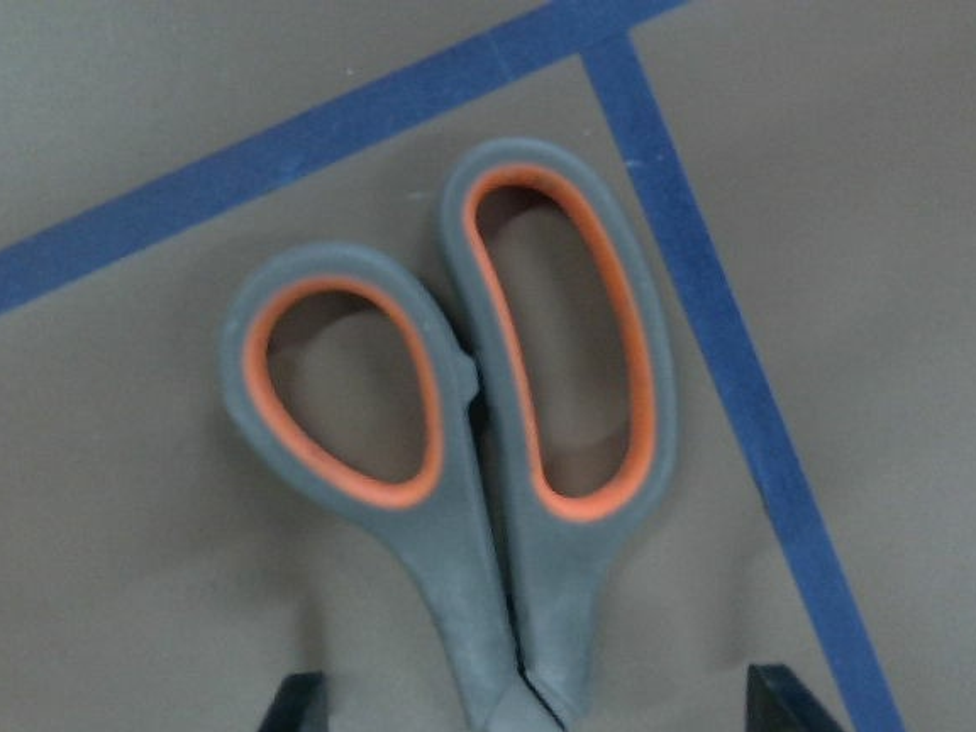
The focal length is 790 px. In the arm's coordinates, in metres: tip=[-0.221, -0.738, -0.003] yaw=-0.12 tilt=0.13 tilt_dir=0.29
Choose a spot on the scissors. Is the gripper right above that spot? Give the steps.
Scissors: at (522, 665)
Where the gripper would land: (532, 692)
Error right in the image ≈ -0.004 m
Error up in the image ≈ 0.012 m
Image right, in the arm's axes = (cos(yaw), sin(yaw)) = (cos(-0.12), sin(-0.12)) = (0.993, -0.120)
Image up, in the arm's axes = (-sin(yaw), cos(yaw)) = (0.120, 0.993)
Move = error right × image right + error up × image up = -0.004 × (0.993, -0.120) + 0.012 × (0.120, 0.993) = (-0.003, 0.012) m
Goal = tip + move = (-0.221, -0.738) + (-0.003, 0.012) = (-0.224, -0.726) m
Length of the move = √((-0.003)² + 0.012²) = 0.012 m
Lined up (within 0.02 m)? 0.012 < 0.02, so yes
